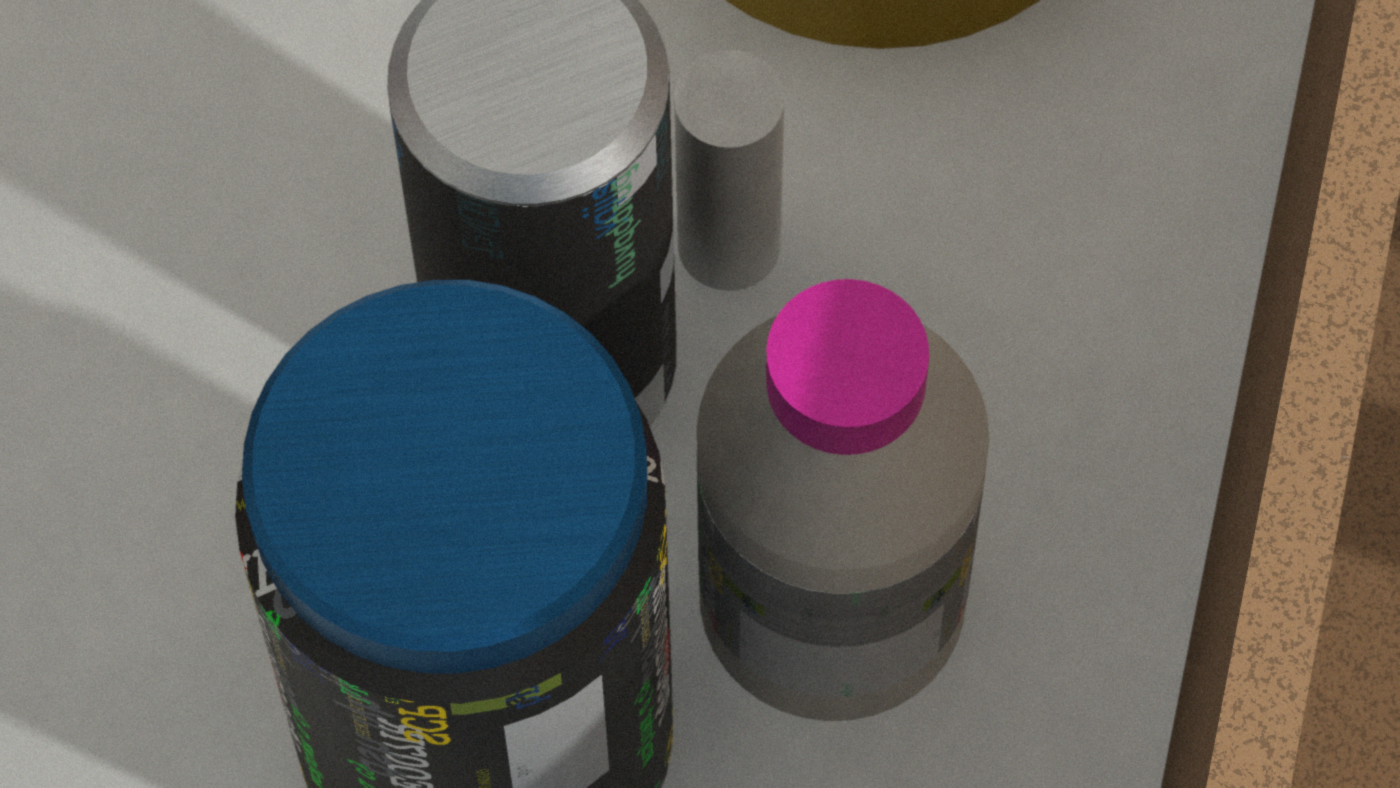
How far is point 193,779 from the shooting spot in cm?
86.9

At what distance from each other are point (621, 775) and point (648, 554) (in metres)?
0.081

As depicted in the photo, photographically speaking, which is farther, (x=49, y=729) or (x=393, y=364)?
(x=49, y=729)

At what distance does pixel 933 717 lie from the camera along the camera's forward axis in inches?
34.38

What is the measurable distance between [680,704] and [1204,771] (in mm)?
235

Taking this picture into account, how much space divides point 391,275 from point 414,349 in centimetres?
17.1

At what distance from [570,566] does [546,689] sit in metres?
0.028

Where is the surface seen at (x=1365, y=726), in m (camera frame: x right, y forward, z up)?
(0.138, 0.869, -0.069)

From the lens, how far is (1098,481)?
0.895m

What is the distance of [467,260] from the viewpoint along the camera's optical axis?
2.645 feet

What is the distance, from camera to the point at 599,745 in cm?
79.0

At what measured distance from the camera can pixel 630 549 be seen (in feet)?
2.427

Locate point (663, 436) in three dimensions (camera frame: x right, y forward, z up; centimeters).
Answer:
(-0.8, 90.0, -0.9)

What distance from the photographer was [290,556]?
730 millimetres

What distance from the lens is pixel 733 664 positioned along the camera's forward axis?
86.9 cm

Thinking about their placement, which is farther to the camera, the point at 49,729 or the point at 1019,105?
the point at 1019,105

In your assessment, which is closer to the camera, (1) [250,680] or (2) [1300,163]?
(2) [1300,163]
